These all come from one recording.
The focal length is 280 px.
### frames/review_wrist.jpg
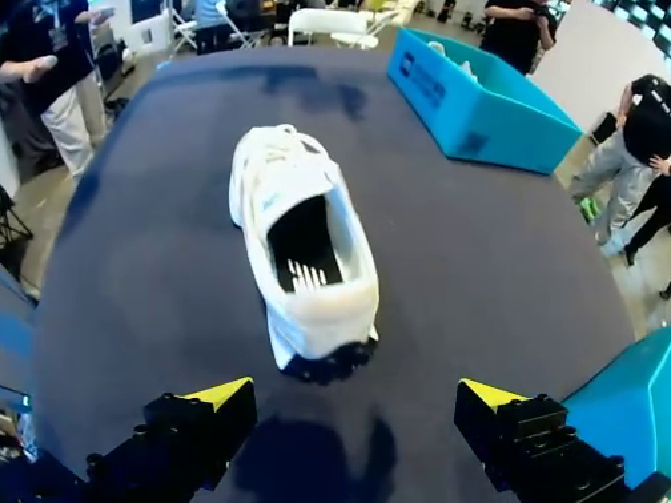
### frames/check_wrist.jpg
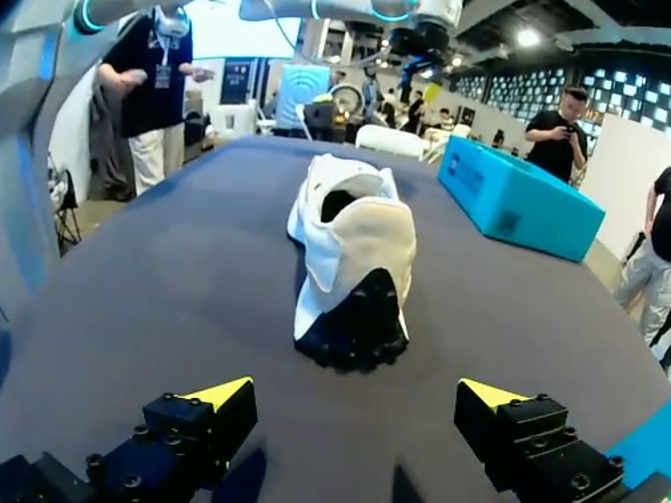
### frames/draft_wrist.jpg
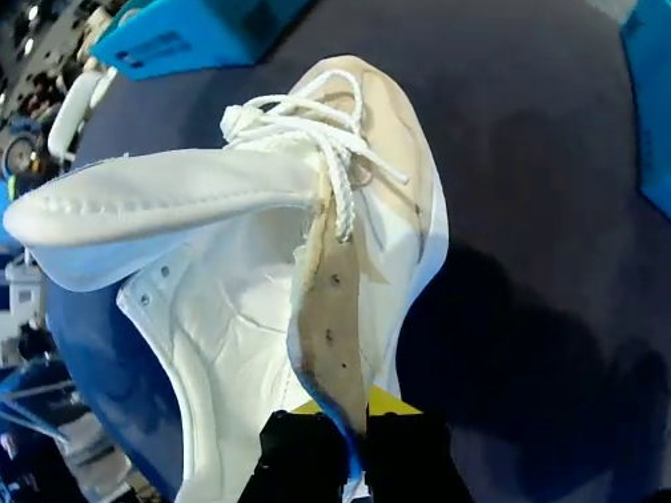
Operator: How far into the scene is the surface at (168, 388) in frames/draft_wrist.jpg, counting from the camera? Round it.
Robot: 26 centimetres.
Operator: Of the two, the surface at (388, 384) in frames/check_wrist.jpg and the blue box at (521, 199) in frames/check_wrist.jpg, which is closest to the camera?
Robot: The surface at (388, 384) in frames/check_wrist.jpg is in front.
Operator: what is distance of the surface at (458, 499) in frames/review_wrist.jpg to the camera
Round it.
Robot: That's 17 centimetres.
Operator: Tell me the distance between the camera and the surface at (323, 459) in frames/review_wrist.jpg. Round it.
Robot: Estimated at 19 centimetres.
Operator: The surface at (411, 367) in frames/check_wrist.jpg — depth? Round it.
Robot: It's 20 centimetres away.
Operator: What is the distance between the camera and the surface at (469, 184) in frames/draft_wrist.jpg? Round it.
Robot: I'd say 19 centimetres.
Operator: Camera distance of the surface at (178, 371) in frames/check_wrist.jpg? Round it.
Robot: Maybe 17 centimetres.
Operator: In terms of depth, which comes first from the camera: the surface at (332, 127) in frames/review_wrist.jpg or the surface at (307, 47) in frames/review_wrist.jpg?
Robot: The nearer one is the surface at (332, 127) in frames/review_wrist.jpg.
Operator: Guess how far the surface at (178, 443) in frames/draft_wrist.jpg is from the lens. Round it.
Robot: That's 25 centimetres.
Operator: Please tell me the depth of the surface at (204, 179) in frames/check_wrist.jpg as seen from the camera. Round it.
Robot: About 50 centimetres from the camera.
